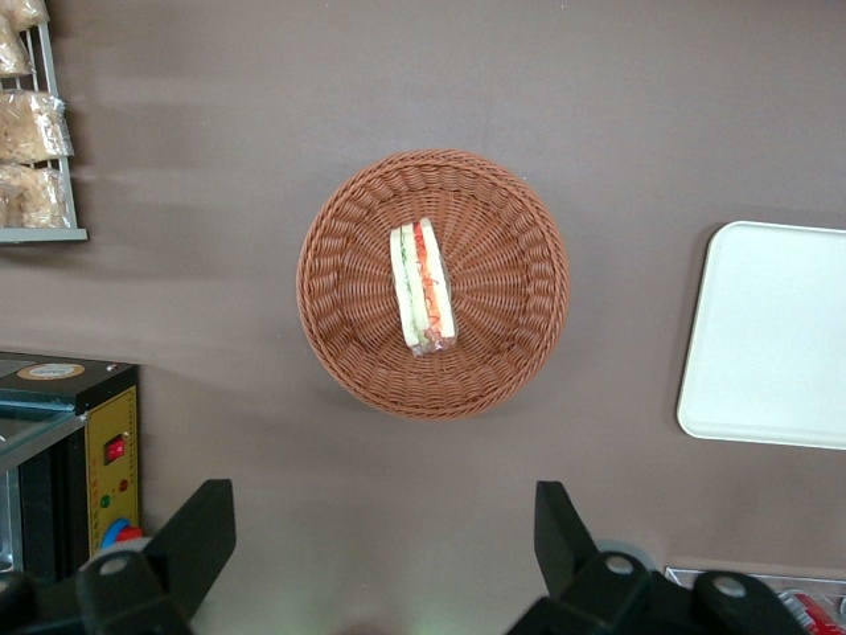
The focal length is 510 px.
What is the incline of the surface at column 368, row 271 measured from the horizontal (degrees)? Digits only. 2
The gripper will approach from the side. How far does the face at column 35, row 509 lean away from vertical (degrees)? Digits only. 85
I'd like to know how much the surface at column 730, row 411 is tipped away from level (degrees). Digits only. 1
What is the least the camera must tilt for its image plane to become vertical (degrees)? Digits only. 80
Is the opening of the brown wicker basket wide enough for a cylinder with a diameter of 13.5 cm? yes
